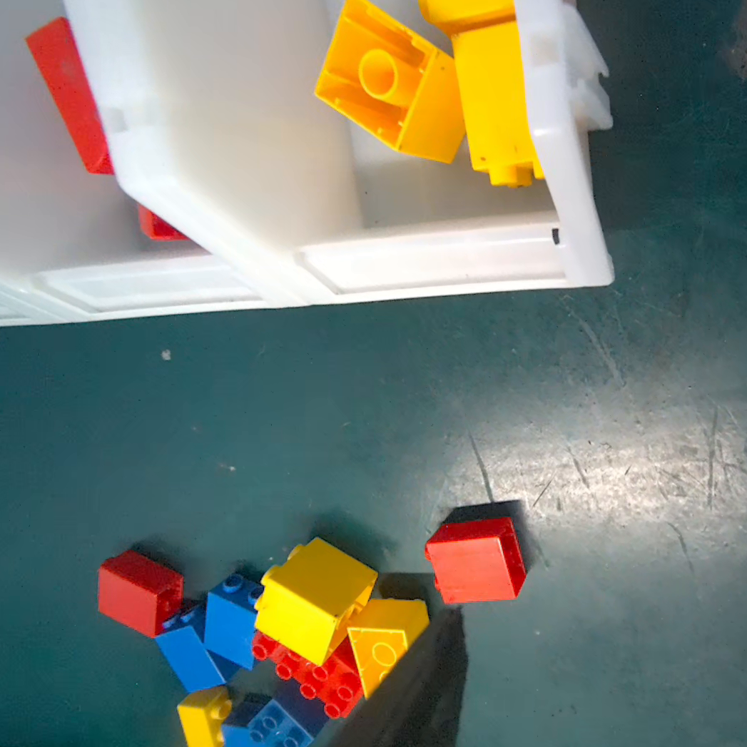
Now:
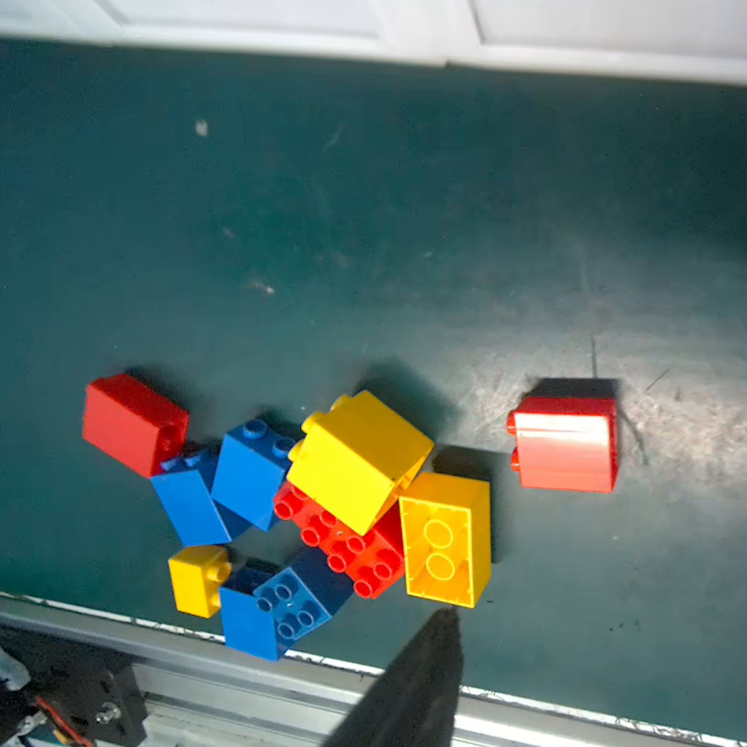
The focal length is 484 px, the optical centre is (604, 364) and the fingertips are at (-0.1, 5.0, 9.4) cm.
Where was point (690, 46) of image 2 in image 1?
[477, 277]
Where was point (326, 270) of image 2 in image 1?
[272, 446]
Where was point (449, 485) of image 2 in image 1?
[391, 609]
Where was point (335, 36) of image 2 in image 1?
[236, 301]
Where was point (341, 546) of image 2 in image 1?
[309, 676]
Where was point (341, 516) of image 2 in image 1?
[301, 653]
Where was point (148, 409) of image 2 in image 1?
[147, 579]
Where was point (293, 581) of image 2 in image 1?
[278, 712]
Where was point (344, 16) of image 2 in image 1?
[238, 290]
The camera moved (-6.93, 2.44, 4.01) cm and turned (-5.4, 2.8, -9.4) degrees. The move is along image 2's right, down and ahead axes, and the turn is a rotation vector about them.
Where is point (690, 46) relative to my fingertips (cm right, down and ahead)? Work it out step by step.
Match in image 1: (477, 277)
Lens distortion: small
Without the rotation = (477, 277) rotated by (5.4, -2.8, 9.4) degrees = (469, 205)
Parallax in x = 469 − 690 = -221 px
Pixels from centre = 469 − 604 = -135 px
Depth = (focal length × move right − pixels from centre × move ahead) / parallax = (484 × (-6.93) − (-135) × 4.01) / (-221) = (-3354.12 − (-541.35)) / (-221) = -2812.77 / (-221) = 12.7 cm
Right of the camera ≈ 2.3 cm
Down from the camera ≈ -7.8 cm
From the fingertips = (right, down, depth) − fingertips = (2.3, -7.8, 12.7) − (-0.1, 5.0, 9.4) = (2.4, -12.8, 3.3) cm
Would the fingertips close on that exact spot? no
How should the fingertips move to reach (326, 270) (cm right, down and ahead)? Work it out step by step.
Match in image 1: (272, 446)
Lens distortion: small
Without the rotation = (272, 446) rotated by (5.4, -2.8, 9.4) degrees = (233, 343)
Parallax in x = 233 − 326 = -93 px
Pixels from centre = 233 − 604 = -371 px
Depth = (focal length × move right − pixels from centre × move ahead) / parallax = (484 × (-6.93) − (-371) × 4.01) / (-93) = (-3354.12 − (-1487.71)) / (-93) = -1866.41 / (-93) = 20.1 cm
Right of the camera ≈ -11.6 cm
Down from the camera ≈ -3.7 cm
From the fingertips = (right, down, depth) − fingertips = (-11.6, -3.7, 20.1) − (-0.1, 5.0, 9.4) = (-11.5, -8.7, 10.7) cm
Would the fingertips close on that exact spot? no
